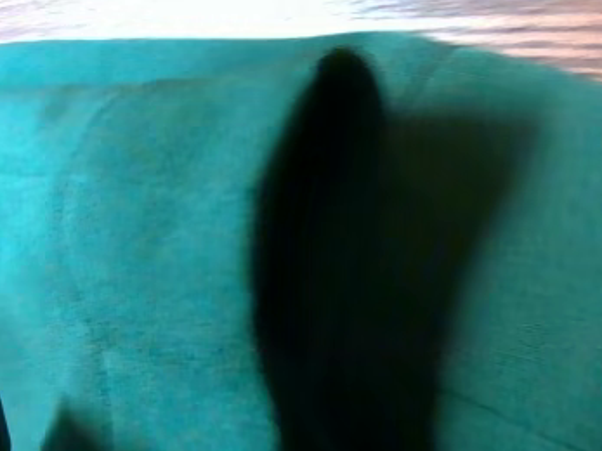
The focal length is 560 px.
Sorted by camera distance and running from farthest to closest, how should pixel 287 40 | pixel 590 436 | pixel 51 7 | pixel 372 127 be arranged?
1. pixel 51 7
2. pixel 287 40
3. pixel 372 127
4. pixel 590 436

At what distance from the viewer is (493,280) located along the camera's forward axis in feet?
0.318

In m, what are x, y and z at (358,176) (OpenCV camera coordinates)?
(0.011, -0.010, 0.110)

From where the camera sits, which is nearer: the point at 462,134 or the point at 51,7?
the point at 462,134

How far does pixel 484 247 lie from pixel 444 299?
11 mm

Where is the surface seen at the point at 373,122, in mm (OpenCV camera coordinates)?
(14, -20, 110)

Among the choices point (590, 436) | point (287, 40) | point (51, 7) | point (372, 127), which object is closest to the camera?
point (590, 436)

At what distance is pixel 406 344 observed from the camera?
4.07 inches

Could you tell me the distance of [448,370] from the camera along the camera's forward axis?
3.91 inches

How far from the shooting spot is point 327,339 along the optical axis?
111 millimetres

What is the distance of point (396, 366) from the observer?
10.4 centimetres

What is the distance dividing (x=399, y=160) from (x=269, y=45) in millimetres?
50

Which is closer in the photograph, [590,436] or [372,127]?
[590,436]

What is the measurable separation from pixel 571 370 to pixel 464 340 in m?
0.017

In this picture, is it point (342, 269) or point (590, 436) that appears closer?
point (590, 436)

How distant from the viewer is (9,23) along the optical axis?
213 mm

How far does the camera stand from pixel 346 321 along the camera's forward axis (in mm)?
110

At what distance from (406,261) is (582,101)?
0.039m

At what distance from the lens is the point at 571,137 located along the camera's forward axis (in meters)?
0.094

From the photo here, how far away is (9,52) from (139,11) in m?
0.068

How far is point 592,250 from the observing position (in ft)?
0.300

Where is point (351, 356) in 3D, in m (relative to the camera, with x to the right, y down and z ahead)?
(0.009, 0.025, 0.109)

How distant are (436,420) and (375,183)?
0.144 feet
